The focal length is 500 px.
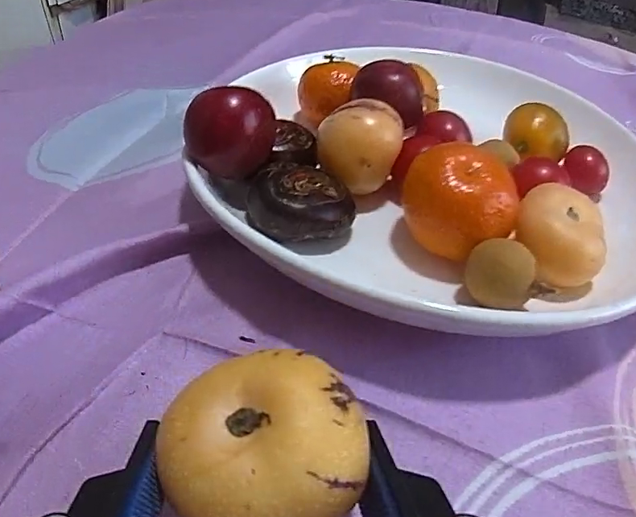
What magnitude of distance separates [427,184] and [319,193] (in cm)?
4.3

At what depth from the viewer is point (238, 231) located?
0.17 m

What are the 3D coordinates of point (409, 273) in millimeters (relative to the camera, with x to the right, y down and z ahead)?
(37, 6, 196)

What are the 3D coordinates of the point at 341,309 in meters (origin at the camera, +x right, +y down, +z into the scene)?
(0.009, 0.020, 0.191)

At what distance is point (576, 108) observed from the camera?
0.28 meters

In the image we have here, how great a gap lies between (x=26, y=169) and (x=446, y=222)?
27.3 cm

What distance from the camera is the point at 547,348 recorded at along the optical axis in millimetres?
176

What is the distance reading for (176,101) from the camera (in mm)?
355

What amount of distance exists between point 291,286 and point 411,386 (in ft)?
0.21

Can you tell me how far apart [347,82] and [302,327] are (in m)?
0.15

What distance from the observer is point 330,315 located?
0.619ft

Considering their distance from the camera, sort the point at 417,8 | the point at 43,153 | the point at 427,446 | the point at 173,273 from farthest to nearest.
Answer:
the point at 417,8
the point at 43,153
the point at 173,273
the point at 427,446

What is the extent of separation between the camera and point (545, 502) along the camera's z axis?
0.427 feet

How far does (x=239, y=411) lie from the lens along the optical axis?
0.307ft

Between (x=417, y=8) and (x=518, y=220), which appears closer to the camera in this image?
(x=518, y=220)

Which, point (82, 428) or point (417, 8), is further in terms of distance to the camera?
point (417, 8)

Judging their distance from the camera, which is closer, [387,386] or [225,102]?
[387,386]

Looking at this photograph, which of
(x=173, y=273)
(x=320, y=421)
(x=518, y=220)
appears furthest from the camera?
(x=173, y=273)

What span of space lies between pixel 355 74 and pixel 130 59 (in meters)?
0.30

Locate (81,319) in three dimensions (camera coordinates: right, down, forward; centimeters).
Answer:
(-9.8, 2.4, 18.8)

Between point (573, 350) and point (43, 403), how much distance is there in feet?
0.67

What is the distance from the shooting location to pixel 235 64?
416 mm

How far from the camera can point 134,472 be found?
8.6 centimetres
